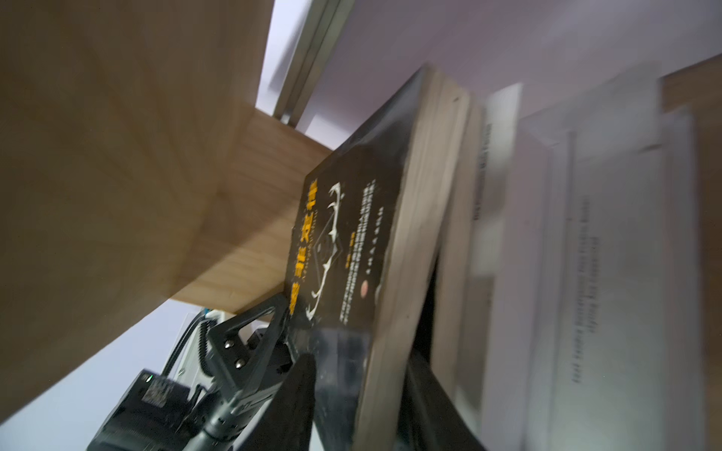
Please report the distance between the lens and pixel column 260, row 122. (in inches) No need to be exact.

around 11 in

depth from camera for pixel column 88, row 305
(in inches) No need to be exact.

around 3 in

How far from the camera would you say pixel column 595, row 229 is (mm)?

around 109 mm

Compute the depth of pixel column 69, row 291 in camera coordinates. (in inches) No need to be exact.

around 3 in

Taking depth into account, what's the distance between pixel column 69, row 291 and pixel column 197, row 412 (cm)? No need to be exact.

around 27 cm

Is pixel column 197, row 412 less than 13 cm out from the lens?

no

